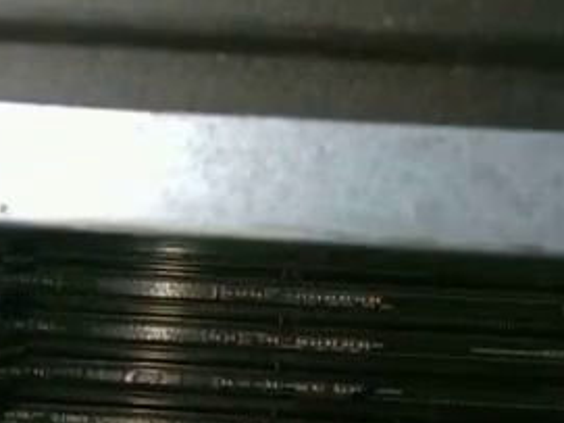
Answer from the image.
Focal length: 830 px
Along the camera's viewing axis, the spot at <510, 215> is 0.043 m out.
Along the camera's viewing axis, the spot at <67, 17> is 0.045 m out.
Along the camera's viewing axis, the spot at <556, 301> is 0.183 m out.
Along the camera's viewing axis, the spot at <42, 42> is 0.046 m out.
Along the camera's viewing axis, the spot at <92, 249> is 0.199 m out.
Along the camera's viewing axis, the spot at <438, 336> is 0.187 m out.
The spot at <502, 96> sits 0.043 m from the camera.
